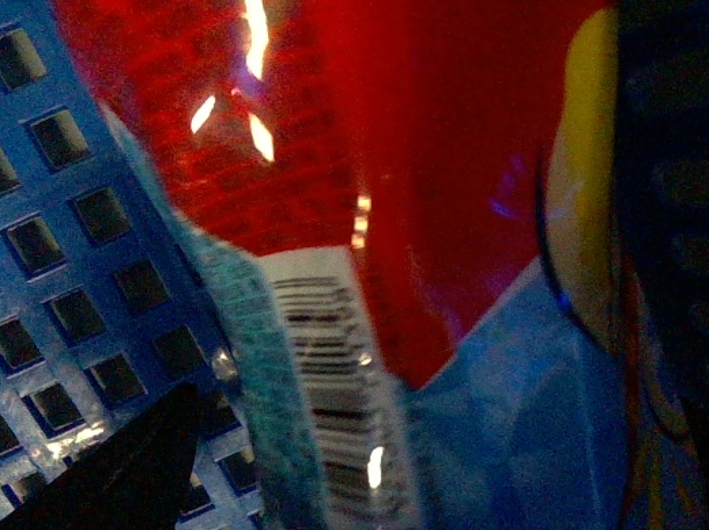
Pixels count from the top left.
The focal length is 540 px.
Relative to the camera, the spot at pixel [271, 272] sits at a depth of 6.6 cm.
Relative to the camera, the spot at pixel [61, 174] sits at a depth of 10.7 cm.
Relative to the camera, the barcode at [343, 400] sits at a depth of 6.6 cm.
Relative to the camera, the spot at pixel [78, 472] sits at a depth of 7.4 cm.
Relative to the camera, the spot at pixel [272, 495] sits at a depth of 7.8 cm.
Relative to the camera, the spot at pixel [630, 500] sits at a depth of 6.8 cm.
